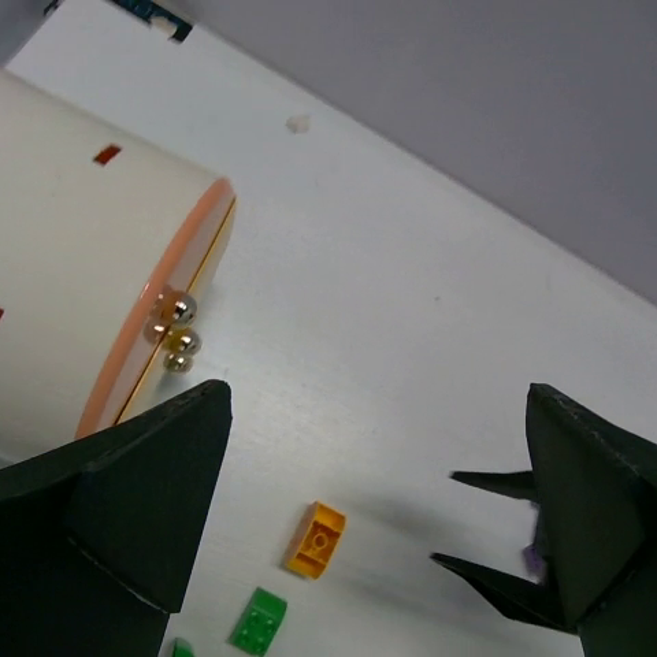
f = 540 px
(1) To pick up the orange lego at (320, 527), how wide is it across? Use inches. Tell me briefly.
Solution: About 1.5 inches across.
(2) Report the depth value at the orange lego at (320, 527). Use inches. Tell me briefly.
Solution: 19.9 inches.
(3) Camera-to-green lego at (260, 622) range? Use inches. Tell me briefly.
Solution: Estimated at 18.7 inches.
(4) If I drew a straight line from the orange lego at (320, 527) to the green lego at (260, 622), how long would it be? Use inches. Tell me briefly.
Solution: Straight line: 3.7 inches.
